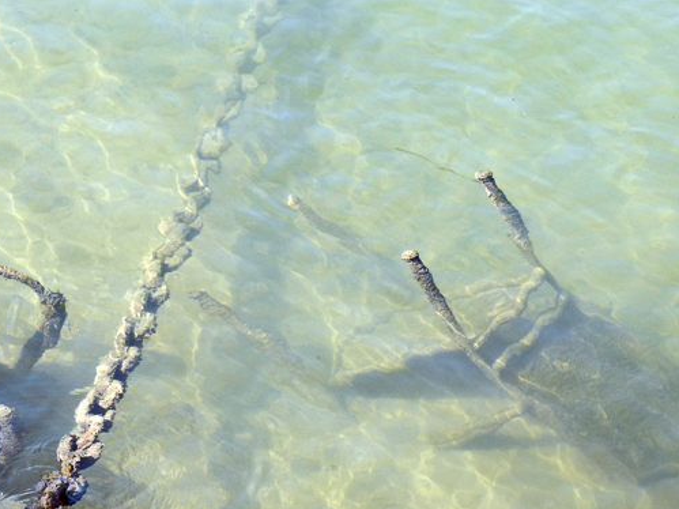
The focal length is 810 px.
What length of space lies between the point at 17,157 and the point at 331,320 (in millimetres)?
2456

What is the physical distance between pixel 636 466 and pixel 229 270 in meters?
2.57

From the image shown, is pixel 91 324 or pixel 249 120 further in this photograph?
pixel 249 120

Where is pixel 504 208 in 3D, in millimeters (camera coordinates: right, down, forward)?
(886, -238, 4772)

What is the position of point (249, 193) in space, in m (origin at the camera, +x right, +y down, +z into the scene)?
(-0.64, -0.42, 5.71)

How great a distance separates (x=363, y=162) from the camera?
246 inches

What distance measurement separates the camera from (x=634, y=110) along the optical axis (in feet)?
23.5

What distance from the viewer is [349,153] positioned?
627cm

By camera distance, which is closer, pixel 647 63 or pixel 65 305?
pixel 65 305

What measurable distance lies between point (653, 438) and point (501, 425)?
88 centimetres

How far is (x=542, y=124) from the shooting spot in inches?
270

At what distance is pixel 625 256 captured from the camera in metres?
6.04

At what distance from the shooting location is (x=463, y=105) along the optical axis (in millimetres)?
6855

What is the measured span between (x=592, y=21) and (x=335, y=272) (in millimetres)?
3953

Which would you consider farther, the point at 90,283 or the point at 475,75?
the point at 475,75

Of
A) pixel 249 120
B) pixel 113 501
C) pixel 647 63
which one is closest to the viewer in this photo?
pixel 113 501

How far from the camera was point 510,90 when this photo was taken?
7073 mm

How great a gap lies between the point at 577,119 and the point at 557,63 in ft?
2.22

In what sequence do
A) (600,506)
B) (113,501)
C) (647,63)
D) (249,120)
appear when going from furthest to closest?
(647,63) > (249,120) > (600,506) > (113,501)

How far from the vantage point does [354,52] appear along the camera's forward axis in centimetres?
712

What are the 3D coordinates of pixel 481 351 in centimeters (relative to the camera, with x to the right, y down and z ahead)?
(80, 57, 489)

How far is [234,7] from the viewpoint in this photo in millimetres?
7210

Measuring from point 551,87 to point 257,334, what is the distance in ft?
12.2
